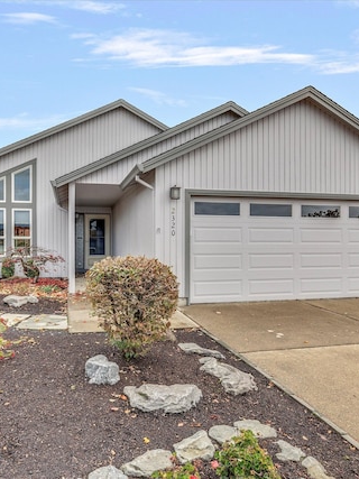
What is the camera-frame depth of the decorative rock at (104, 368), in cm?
323.4
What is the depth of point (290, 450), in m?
2.24
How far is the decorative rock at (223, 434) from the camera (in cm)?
245.9
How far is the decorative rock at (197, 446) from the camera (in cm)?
223.8
